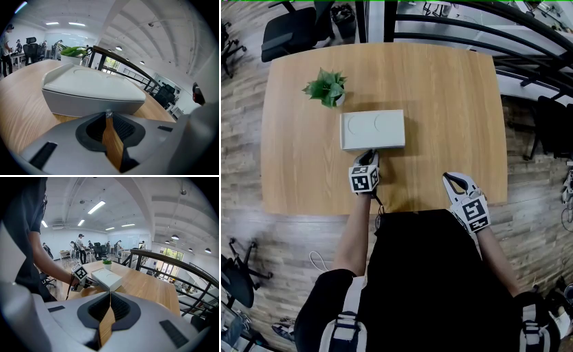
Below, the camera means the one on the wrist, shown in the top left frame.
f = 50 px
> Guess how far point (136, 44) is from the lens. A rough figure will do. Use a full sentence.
In this image, the depth of point (136, 44) is roughly 362 cm.
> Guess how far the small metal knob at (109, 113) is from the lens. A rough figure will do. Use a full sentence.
In this image, the depth of the small metal knob at (109, 113) is roughly 11 cm.
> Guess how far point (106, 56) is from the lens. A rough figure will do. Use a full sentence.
In this image, the depth of point (106, 56) is roughly 64 cm.
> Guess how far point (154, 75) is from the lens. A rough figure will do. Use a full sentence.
In this image, the depth of point (154, 75) is roughly 516 cm.
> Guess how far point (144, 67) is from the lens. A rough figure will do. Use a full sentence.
In this image, the depth of point (144, 67) is roughly 562 cm.
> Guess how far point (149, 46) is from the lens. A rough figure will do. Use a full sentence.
In this image, the depth of point (149, 46) is roughly 311 cm.
